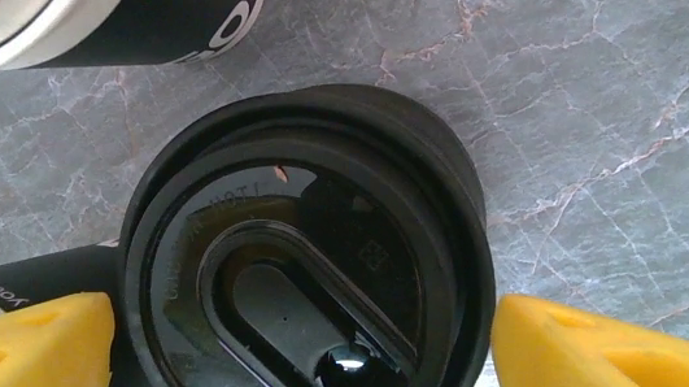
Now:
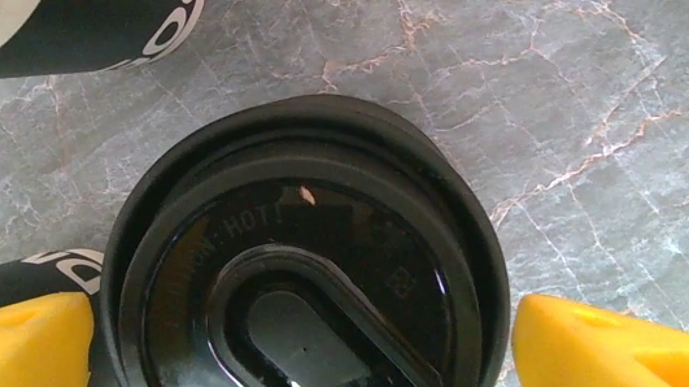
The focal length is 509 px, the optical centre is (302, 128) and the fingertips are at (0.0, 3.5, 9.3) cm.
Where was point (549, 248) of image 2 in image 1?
[617, 234]
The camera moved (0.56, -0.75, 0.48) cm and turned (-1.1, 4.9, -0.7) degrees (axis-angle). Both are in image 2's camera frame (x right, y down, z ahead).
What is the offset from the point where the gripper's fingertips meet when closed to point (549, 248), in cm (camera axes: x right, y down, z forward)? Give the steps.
In image 1: (617, 234)
Lens distortion: small
Corrected for the turn = (617, 234) rotated by (1.1, -4.9, 0.7) degrees = (557, 223)
Parallax in y = 223 - 248 = -25 px
Pixels from centre = 223 - 128 = 95 px
Depth = (focal length × move down - pixels from centre × move ahead) / parallax = (509 × (-0.75) - 95 × 0.48) / (-25) = (-381.75 - 45.6) / (-25) = -427.35 / (-25) = 17.1 cm
Right of the camera = (x - centre x) × depth / focal length = (549 - 302) × 17.1 / 509 = 8.3 cm
Down from the camera = (y - centre y) × depth / focal length = (248 - 128) × 17.1 / 509 = 4.0 cm
From the fingertips = (right, down, depth) - fingertips = (8.3, 4.0, 17.1) - (0.0, 3.5, 9.3) = (8.3, 0.5, 7.8) cm
Between the fingers? no
